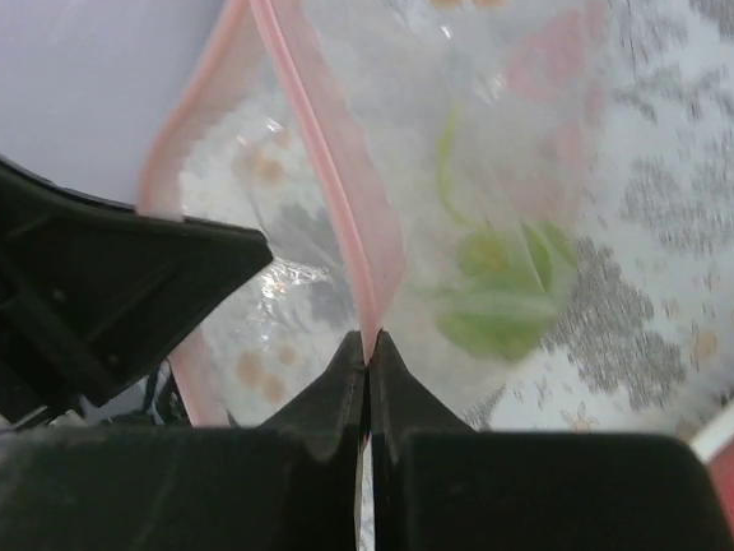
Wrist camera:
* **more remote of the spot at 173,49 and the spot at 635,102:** the spot at 173,49
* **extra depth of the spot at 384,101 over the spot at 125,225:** 0.275m
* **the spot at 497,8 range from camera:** 0.391m
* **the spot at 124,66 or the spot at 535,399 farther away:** the spot at 124,66
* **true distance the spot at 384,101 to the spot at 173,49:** 0.295m
